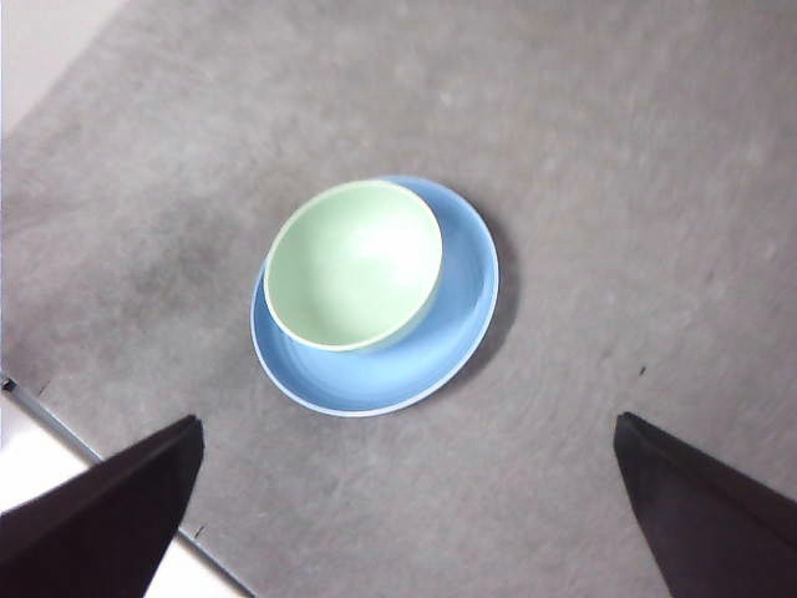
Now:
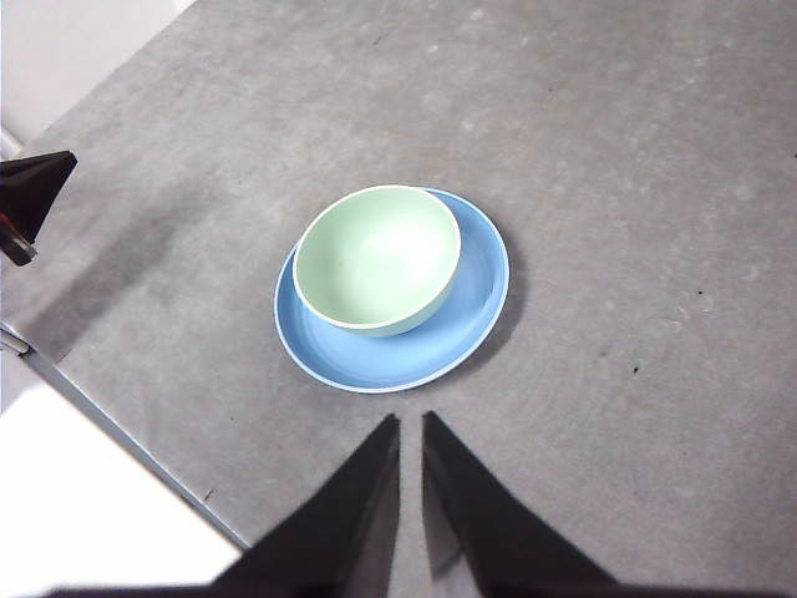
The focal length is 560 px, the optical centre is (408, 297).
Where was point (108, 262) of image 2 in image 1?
[80, 282]
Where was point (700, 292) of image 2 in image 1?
[711, 275]
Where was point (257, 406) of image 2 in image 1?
[243, 433]
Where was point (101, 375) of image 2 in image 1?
[83, 407]
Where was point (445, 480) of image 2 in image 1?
on the gripper
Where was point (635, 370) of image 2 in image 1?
[642, 371]
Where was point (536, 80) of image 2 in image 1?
[517, 38]
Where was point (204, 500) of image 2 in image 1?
[195, 537]
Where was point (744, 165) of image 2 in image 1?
[755, 121]
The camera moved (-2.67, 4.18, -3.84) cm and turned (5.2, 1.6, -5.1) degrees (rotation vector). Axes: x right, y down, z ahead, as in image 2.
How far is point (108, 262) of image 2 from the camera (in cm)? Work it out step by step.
In image 1: (80, 282)
Lens distortion: small
Without the rotation = (80, 282) rotated by (-5.2, -1.6, 5.1) degrees = (59, 303)
Parallax in x = 59 − 108 = -49 px
Pixels from centre = 59 − 408 = -349 px
Depth = (focal length × move right − pixels from centre × move ahead) / parallax = (560 × (-2.67) − (-349) × (-3.84)) / (-49) = (-1495.2 − 1340.16) / (-49) = -2835.36 / (-49) = 57.9 cm
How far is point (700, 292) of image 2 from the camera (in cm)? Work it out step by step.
In image 1: (711, 275)
Lens distortion: small
Without the rotation = (711, 275) rotated by (-5.2, -1.6, 5.1) degrees = (690, 352)
Parallax in y = 352 − 292 = 60 px
Pixels from centre = 352 − 297 = 55 px
Depth = (focal length × move down − pixels from centre × move ahead) / parallax = (560 × 4.18 − 55 × (-3.84)) / 60 = (2340.8 − (-211.2)) / 60 = 2552 / 60 = 42.5 cm
